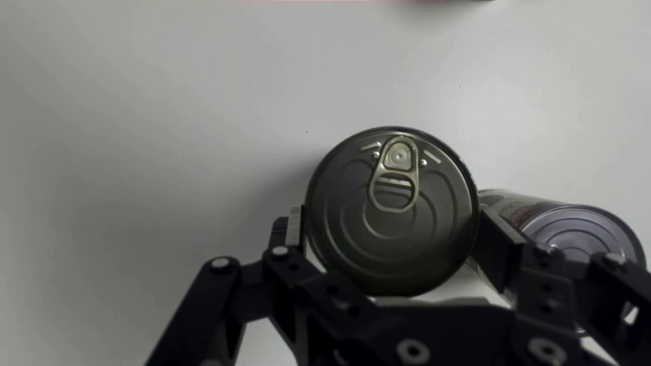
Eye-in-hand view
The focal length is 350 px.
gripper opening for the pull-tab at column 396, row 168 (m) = 0.018
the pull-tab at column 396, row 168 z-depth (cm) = 14.8
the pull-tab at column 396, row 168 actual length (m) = 0.033
